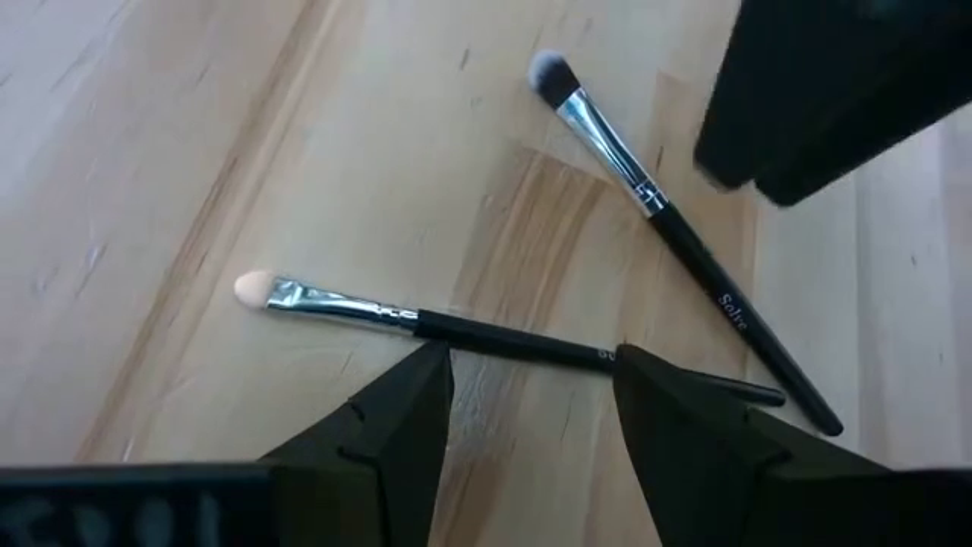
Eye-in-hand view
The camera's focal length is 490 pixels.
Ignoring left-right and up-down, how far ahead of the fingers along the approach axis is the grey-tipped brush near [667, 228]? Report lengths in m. roughly 0.029m
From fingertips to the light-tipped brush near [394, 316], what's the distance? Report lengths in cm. roughly 3.3cm
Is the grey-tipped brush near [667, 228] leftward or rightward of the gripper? right
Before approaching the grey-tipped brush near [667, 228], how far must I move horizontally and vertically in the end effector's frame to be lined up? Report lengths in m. right: 0.036m / up: 0.024m
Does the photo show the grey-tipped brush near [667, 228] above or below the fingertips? above
